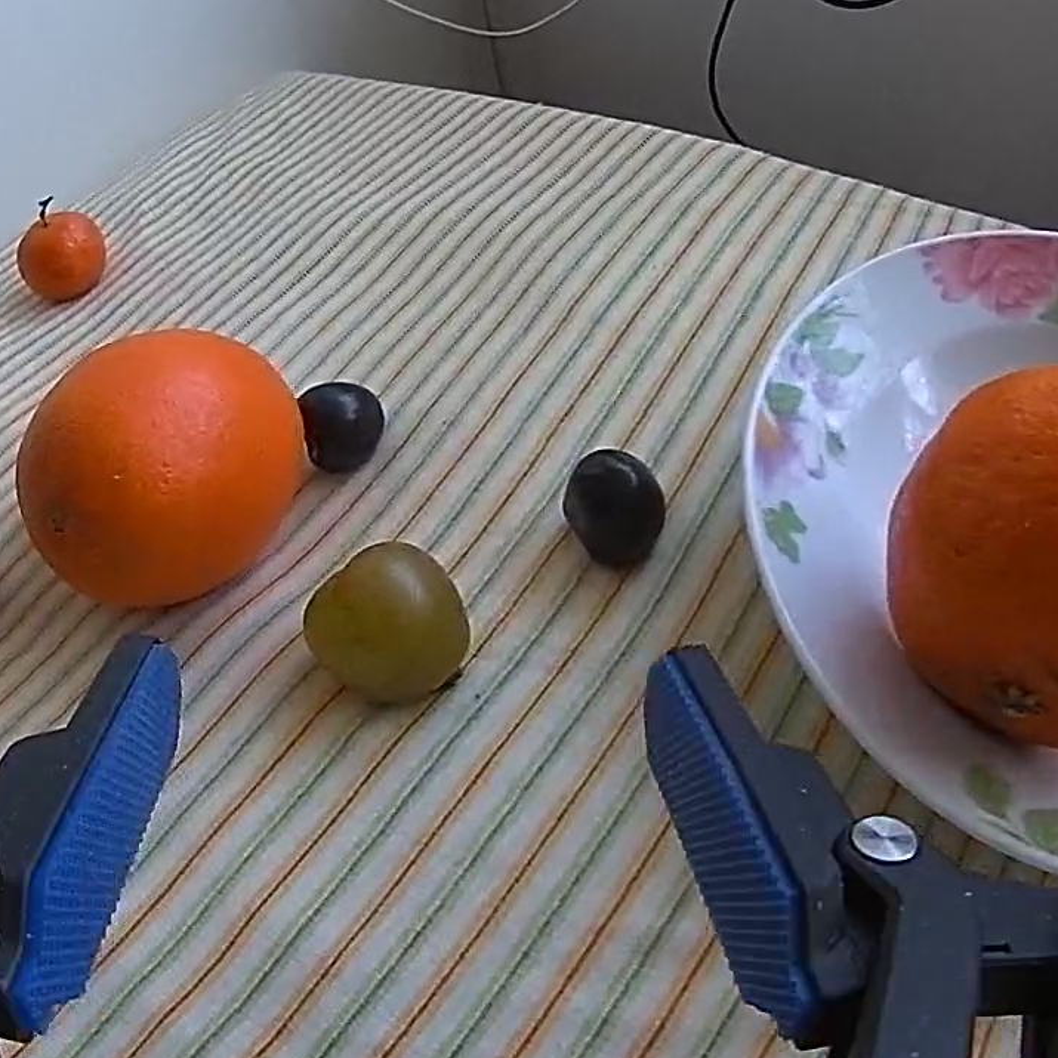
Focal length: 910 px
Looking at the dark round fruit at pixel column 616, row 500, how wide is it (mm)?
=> 22 millimeters
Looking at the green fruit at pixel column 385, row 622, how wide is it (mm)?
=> 31 millimeters
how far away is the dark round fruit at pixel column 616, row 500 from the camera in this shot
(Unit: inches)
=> 7.7 inches
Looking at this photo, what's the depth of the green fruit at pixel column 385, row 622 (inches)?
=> 6.9 inches
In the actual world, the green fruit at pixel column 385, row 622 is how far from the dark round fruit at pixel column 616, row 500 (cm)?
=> 5.9 centimeters
